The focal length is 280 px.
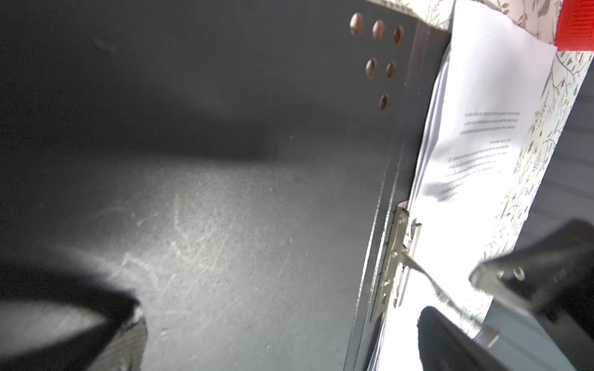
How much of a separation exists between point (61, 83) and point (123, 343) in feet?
0.23

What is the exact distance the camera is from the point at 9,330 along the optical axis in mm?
68

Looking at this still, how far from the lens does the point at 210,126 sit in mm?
85

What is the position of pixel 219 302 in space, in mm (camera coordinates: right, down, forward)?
(-32, 44, 113)

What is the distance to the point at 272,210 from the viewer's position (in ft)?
0.38

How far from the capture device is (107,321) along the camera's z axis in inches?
3.34

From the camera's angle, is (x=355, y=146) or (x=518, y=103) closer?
(x=355, y=146)

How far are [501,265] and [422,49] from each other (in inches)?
4.68

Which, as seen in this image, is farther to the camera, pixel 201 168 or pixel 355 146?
pixel 355 146

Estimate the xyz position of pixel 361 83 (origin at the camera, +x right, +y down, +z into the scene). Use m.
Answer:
(0.029, -0.045, 0.127)

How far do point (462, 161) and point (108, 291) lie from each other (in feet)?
0.84

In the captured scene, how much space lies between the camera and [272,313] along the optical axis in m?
0.14

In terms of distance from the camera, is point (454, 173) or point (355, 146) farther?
point (454, 173)

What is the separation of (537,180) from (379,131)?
0.56 meters

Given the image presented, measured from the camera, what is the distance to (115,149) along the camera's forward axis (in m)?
0.07

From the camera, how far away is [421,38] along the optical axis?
0.15 meters

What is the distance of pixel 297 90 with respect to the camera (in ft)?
0.34

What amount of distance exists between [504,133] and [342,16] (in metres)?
0.28

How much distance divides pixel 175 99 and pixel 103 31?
22 mm

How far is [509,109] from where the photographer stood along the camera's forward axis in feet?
0.93

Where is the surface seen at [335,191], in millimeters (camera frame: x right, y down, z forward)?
(19, 2, 140)

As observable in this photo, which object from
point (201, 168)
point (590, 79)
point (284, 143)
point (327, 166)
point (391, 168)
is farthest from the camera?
point (590, 79)

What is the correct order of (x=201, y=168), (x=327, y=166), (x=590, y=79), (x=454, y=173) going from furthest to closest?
(x=590, y=79), (x=454, y=173), (x=327, y=166), (x=201, y=168)
